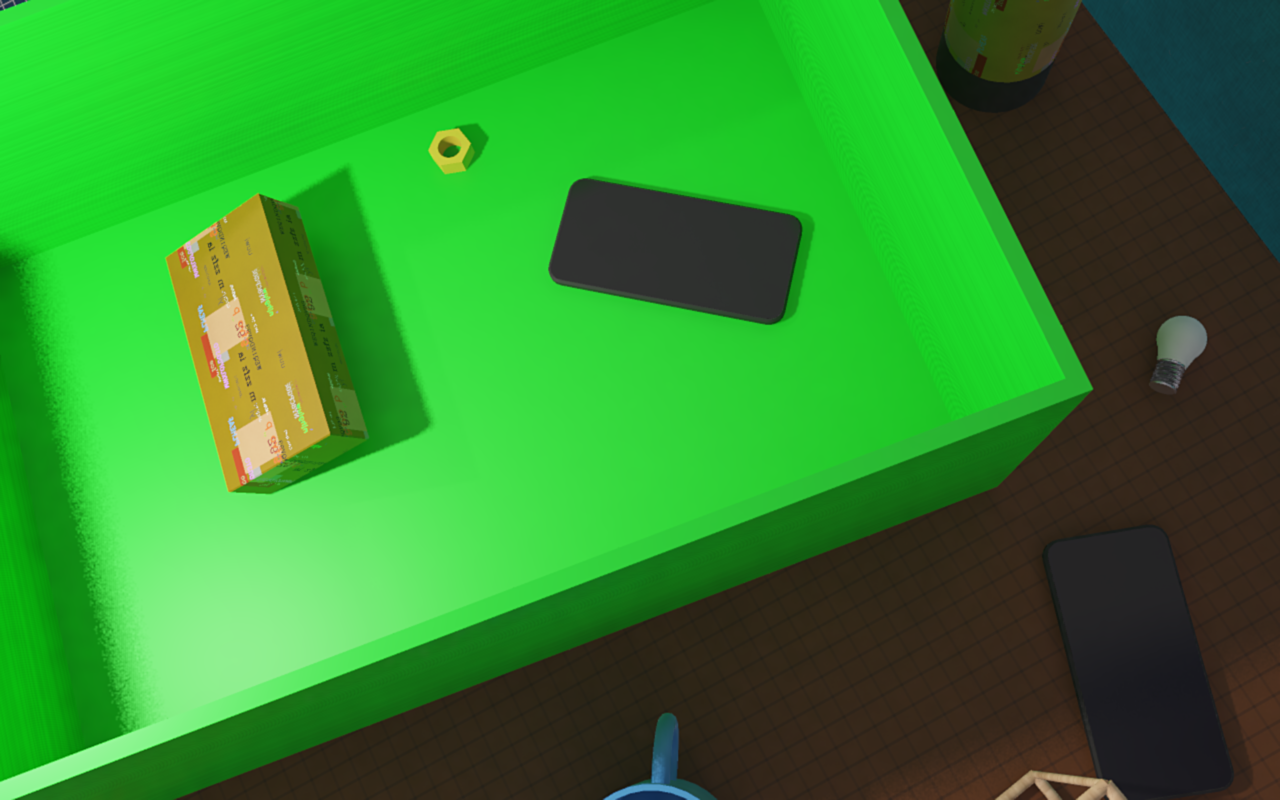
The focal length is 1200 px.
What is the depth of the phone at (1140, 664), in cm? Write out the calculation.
Physical size ≈ 7.6 cm
Opposite edges: (1073, 681), (1199, 650)
Apparent size = sqrt((1199 - 1073)^2 + (681 - 650)^2) = 130 px
Depth = focal length * physical size / apparent size = 1200 * 7.6 / 130 = 70.2 cm
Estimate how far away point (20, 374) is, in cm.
82.7
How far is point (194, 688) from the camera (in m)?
0.758
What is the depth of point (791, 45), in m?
0.809
